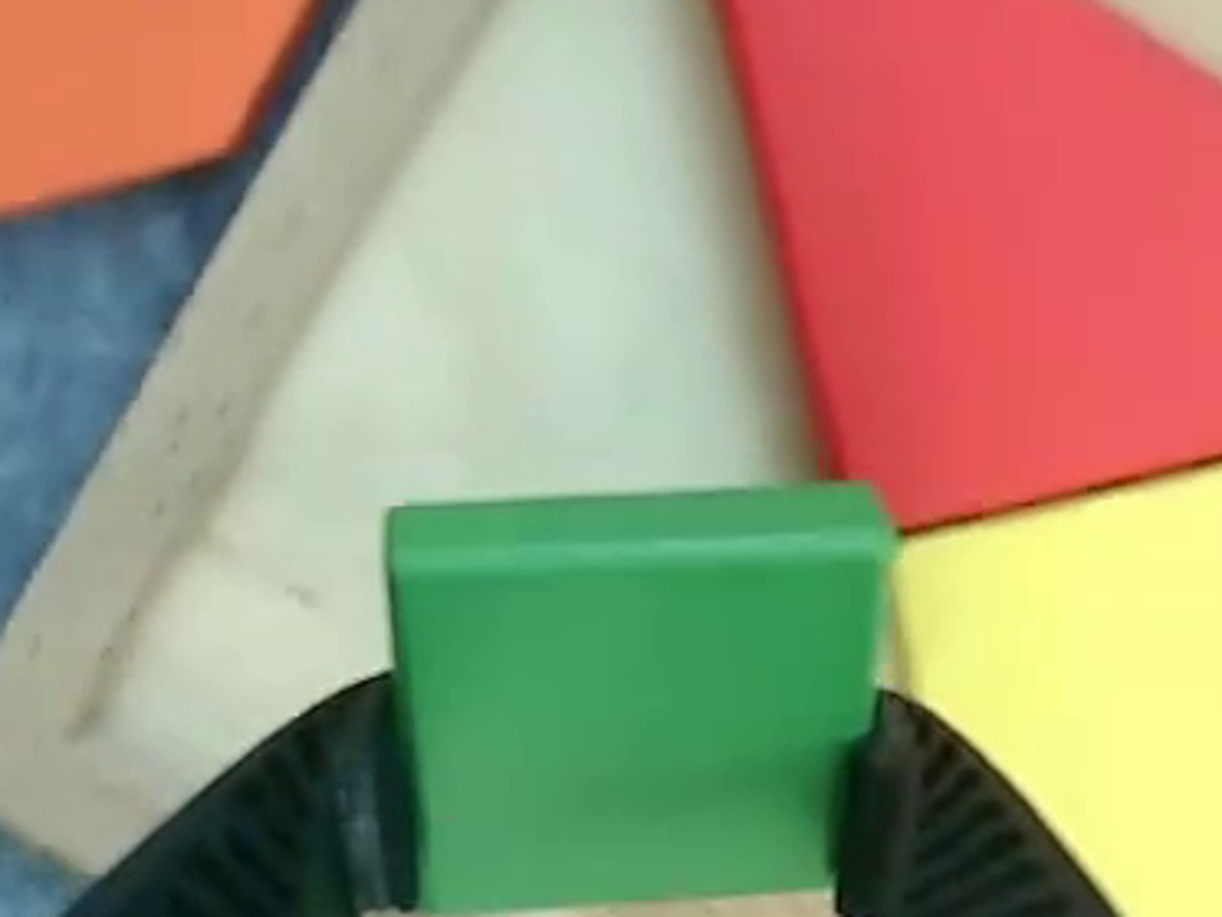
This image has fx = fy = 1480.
The photo shows the red triangle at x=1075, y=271, relative to the green square, on the right.
In this shot, the vertical image direction of the green square with respect to the red triangle is down.
